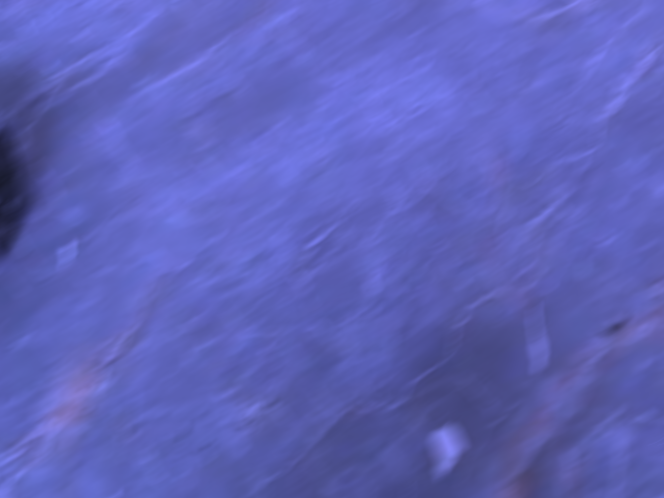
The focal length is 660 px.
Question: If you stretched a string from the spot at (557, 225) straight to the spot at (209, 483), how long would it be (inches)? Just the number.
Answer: 4.2

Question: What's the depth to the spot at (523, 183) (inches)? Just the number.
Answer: 6.9

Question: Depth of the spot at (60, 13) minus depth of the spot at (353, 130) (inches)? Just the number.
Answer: 1.2

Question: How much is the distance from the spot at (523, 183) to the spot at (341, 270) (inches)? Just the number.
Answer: 2.1

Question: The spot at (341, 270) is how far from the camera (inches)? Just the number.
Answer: 7.0

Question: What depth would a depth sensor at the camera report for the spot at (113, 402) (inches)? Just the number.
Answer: 7.0

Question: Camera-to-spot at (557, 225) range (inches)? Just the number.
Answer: 6.7

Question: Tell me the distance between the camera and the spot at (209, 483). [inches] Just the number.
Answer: 6.6

